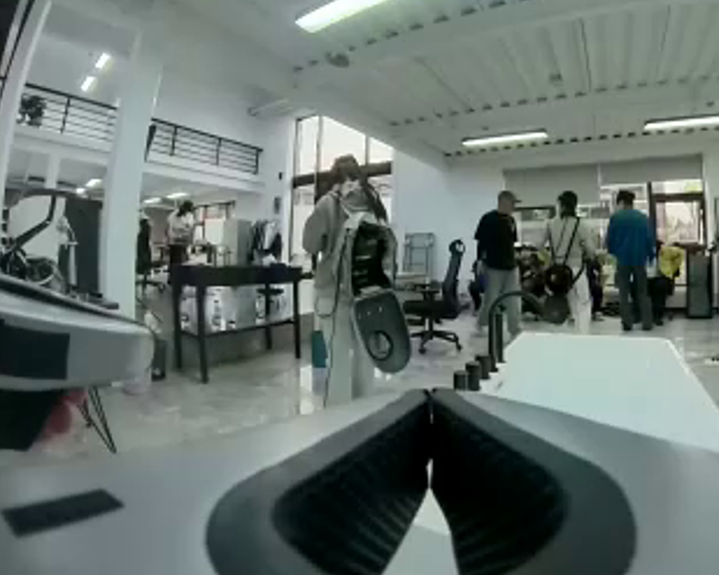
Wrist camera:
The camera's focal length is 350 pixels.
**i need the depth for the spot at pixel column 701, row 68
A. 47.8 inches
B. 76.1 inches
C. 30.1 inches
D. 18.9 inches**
B. 76.1 inches

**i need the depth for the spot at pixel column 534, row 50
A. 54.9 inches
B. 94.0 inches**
B. 94.0 inches

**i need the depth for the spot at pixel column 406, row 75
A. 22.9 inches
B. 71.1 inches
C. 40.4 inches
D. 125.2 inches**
D. 125.2 inches

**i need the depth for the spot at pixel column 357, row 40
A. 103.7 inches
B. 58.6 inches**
A. 103.7 inches

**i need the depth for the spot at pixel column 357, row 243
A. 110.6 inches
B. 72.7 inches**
B. 72.7 inches

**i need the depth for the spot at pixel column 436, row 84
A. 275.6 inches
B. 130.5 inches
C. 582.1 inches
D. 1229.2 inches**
B. 130.5 inches

